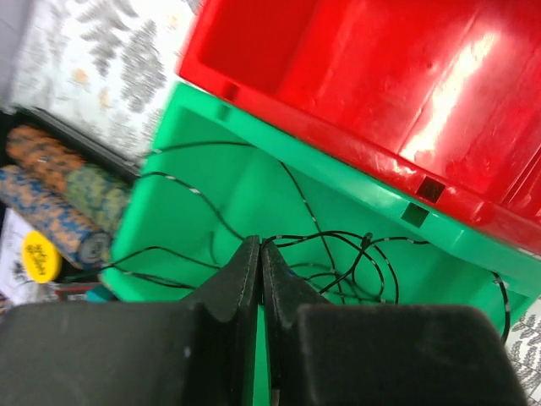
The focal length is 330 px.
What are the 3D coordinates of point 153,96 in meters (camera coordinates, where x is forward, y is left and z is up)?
(0.271, 0.091, 0.090)

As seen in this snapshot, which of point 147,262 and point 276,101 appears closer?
point 276,101

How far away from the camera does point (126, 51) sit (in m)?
0.28

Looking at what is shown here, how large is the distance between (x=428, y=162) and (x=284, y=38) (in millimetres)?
107

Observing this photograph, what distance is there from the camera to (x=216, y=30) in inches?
5.94

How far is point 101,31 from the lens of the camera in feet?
0.98

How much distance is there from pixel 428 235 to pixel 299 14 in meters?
0.15

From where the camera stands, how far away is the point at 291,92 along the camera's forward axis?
21.0cm

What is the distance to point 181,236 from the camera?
21.1 cm

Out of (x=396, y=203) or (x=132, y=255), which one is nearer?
(x=396, y=203)

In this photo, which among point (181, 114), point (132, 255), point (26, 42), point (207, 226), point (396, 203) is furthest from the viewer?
point (26, 42)

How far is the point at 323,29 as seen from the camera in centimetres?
19.9

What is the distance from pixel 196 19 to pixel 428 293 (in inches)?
7.10

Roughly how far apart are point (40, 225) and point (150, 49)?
173 millimetres

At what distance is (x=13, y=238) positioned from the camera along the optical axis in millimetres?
331

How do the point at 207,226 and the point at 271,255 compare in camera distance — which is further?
the point at 207,226

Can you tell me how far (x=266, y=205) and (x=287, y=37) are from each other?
10.4cm

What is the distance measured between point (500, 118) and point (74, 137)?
0.30m

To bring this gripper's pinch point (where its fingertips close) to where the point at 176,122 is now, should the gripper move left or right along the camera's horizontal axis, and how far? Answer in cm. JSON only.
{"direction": "left", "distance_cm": 4.1}

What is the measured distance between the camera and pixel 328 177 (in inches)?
4.91

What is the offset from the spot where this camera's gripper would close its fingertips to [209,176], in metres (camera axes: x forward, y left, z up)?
(0.050, 0.031, 0.036)

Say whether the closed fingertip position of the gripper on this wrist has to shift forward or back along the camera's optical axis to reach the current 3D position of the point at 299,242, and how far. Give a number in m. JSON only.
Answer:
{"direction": "forward", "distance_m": 0.063}

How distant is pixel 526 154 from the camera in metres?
0.16

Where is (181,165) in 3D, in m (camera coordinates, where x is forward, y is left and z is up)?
(0.177, 0.044, 0.022)

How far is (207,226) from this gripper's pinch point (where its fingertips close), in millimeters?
89

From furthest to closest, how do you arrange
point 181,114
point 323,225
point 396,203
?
point 323,225 → point 181,114 → point 396,203

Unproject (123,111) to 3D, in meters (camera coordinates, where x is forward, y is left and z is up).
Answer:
(0.289, 0.123, 0.083)
